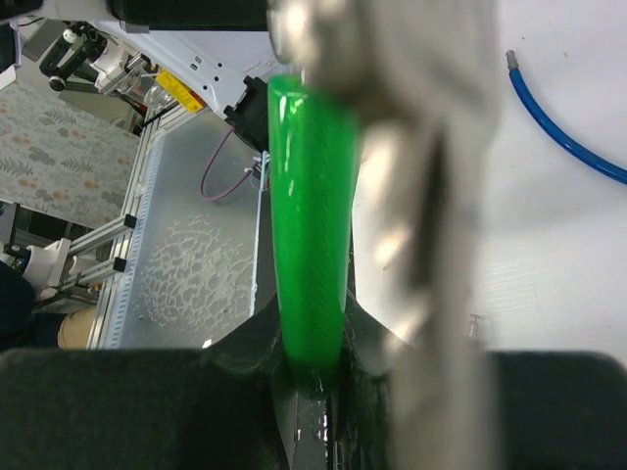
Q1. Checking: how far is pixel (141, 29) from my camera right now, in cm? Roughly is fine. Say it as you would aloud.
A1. Fourteen centimetres.

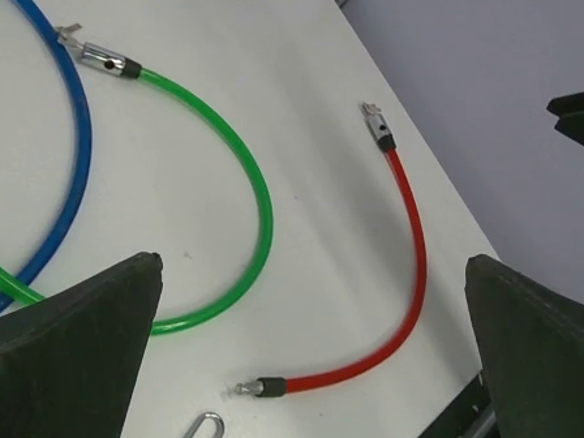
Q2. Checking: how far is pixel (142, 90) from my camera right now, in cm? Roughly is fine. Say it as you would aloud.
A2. Fifty-five centimetres.

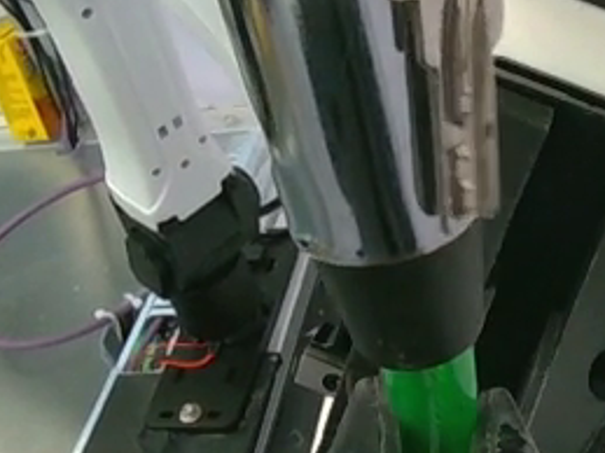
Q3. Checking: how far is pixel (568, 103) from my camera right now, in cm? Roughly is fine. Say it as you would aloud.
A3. Eighteen centimetres.

